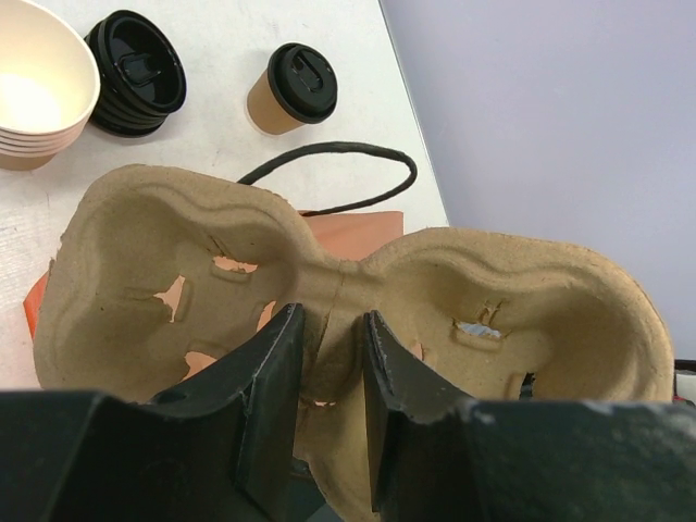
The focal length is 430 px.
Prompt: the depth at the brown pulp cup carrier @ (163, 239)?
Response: 17.3 centimetres

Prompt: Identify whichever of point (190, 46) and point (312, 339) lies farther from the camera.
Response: Point (190, 46)

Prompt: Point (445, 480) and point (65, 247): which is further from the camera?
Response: Point (65, 247)

